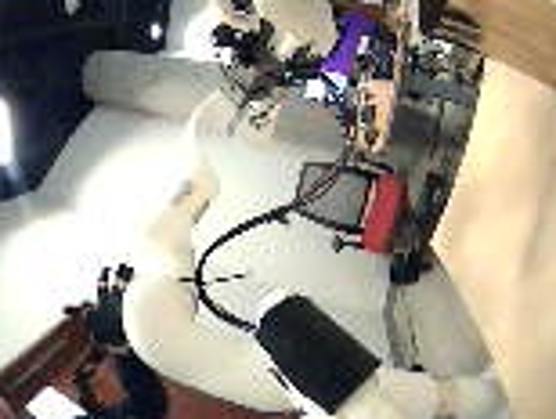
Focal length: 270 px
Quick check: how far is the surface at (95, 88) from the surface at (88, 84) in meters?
I get 0.13 m.
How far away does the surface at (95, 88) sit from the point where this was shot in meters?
2.44 m from the camera.
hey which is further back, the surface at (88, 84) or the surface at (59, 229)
The more distant is the surface at (88, 84).
